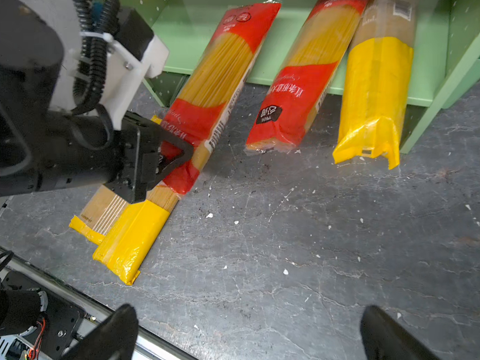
State whether the barcode spaghetti bag at (295, 95) appears left or right of the gripper. Format: JSON
Answer:
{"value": "right"}
Needed: the hand-frame displacement taking the fingertips to the rack at (462, 18). In cm, please. Format: JSON Use signs: + is right and up and forward.
Answer:
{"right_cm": 25.3, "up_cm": 13.0, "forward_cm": 27.5}
How close are the fingertips to the yellow spaghetti bag at (379, 62), distance-wise? In cm, please. Format: JSON
Answer:
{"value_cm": 29.7}
Project the fingertip-to-barcode spaghetti bag at (295, 95) vector onto the approach axis: how long is it? In cm, please. Format: JSON
Answer:
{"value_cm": 22.9}
